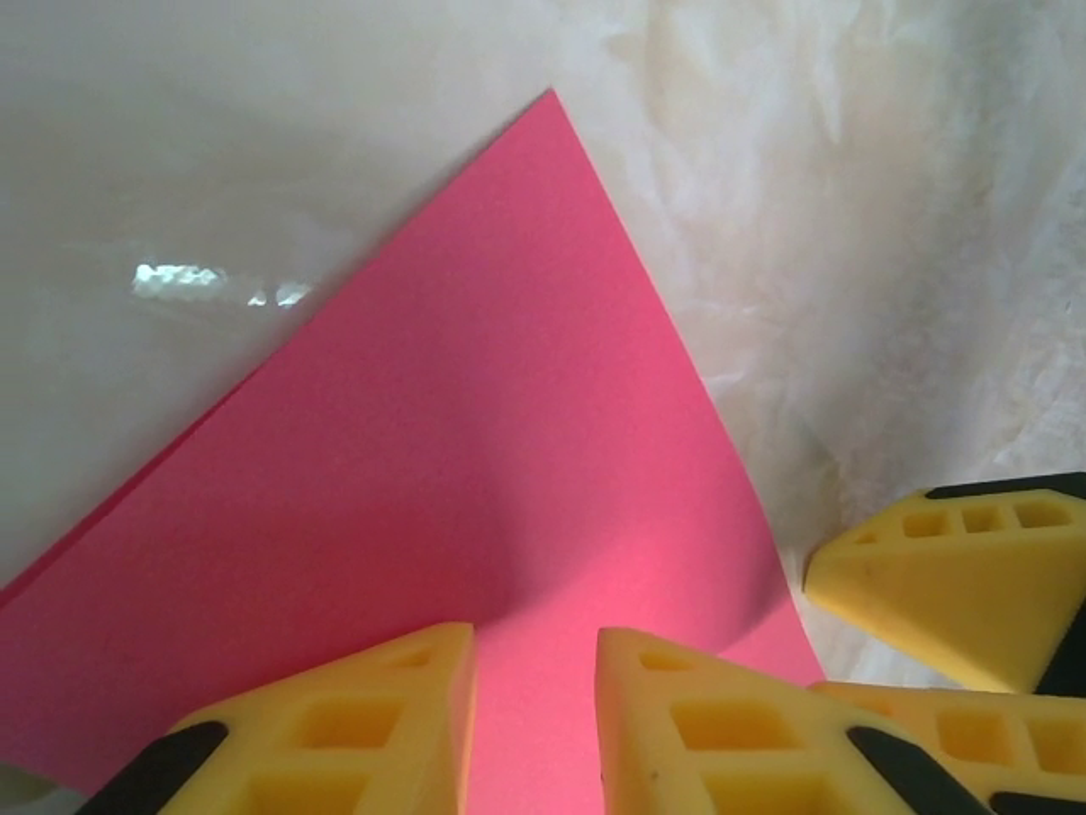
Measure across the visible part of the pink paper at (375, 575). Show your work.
Real size: about 10.4 cm
Opposite edges: (50, 775), (696, 378)
Size in the image = sqrt((696 - 50)^2 + (775 - 378)^2) = 758 px
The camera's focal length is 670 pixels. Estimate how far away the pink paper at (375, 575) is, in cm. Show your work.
Distance = focal length * real size / size in the image = 670 * 10.4 / 758 = 9.2 cm
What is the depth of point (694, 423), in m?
0.125
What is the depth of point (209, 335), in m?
0.069
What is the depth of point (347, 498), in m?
0.082
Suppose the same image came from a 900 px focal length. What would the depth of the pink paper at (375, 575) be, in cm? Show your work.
Distance = focal length * real size / size in the image = 900 * 10.4 / 758 = 12.3 cm
